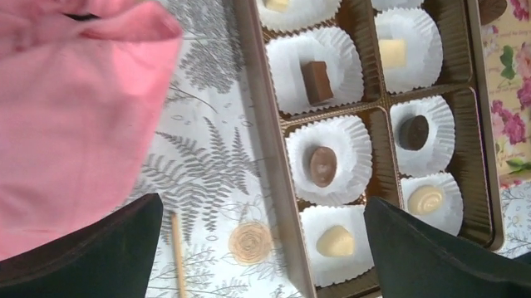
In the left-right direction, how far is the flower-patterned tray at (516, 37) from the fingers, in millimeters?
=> Should be 272 mm right.
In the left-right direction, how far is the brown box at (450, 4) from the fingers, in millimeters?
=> Should be 168 mm right.
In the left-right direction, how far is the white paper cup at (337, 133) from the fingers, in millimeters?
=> Should be 63 mm right.
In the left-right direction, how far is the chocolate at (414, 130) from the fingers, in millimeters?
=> Should be 141 mm right.
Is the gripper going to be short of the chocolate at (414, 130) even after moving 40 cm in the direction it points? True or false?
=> False
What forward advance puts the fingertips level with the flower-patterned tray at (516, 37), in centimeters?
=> Approximately 26.9 cm.
